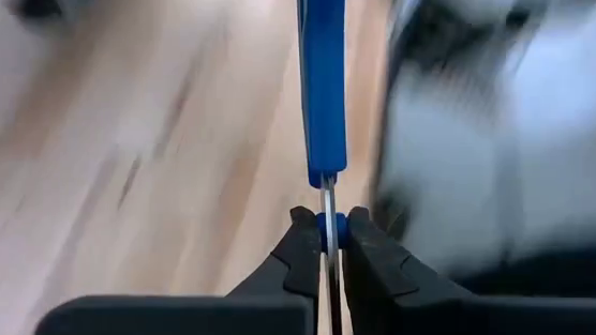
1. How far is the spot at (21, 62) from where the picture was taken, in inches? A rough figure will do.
11 in.
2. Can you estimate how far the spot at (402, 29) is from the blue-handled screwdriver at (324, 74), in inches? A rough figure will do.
17 in.
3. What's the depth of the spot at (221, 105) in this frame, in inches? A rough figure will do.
13 in.
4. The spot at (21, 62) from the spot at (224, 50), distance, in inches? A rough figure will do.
7 in.
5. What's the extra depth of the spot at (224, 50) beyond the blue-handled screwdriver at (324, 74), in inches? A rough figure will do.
10 in.
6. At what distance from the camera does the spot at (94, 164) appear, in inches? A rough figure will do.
11 in.
